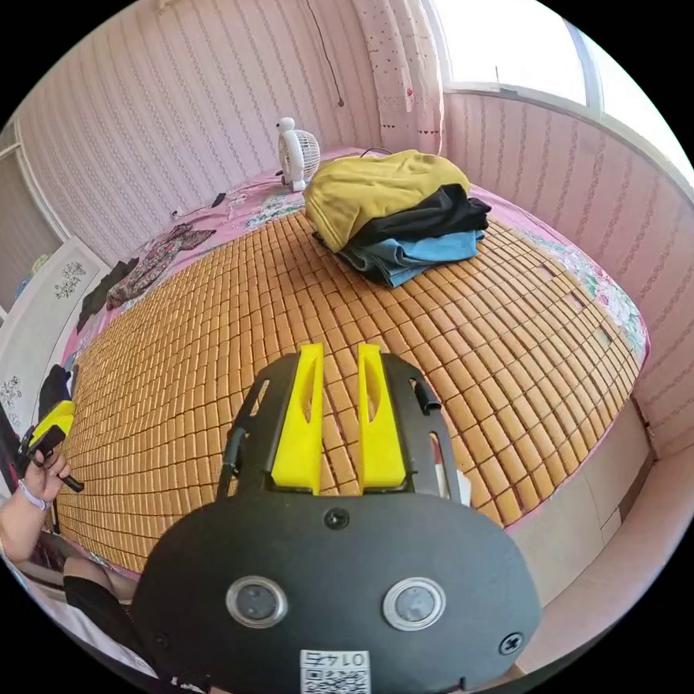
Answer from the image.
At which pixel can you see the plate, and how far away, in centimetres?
not in the image
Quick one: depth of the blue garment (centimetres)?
28.3 cm
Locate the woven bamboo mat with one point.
(274,314)
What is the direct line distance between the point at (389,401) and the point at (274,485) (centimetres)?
5.0 cm
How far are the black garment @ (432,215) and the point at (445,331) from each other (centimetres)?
16.7 cm
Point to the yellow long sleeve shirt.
(380,188)
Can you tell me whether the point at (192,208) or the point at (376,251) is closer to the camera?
the point at (376,251)
